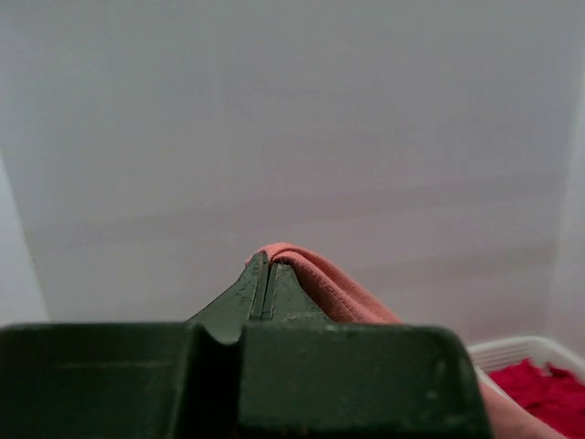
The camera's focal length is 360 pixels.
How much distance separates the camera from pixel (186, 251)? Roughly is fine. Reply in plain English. Pixel (186, 251) is at a depth of 29 inches.
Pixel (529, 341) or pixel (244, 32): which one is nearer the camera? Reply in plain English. Of pixel (529, 341) and pixel (244, 32), the shallower in depth is pixel (244, 32).
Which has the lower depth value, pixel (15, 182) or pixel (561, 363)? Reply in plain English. Of pixel (15, 182) and pixel (561, 363), the camera is closer to pixel (15, 182).
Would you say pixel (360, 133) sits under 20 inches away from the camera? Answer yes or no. No.
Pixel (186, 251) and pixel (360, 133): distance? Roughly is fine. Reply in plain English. Between pixel (186, 251) and pixel (360, 133), the distance is 17 inches.
